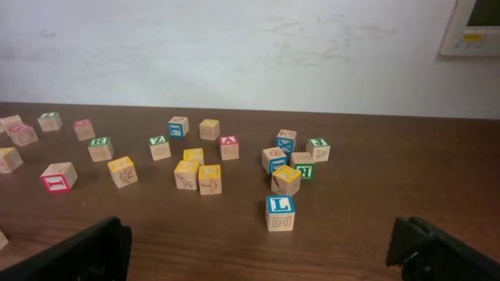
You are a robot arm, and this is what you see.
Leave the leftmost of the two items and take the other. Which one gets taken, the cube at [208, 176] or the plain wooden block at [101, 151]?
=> the cube
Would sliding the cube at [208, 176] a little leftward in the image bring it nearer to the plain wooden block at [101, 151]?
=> yes
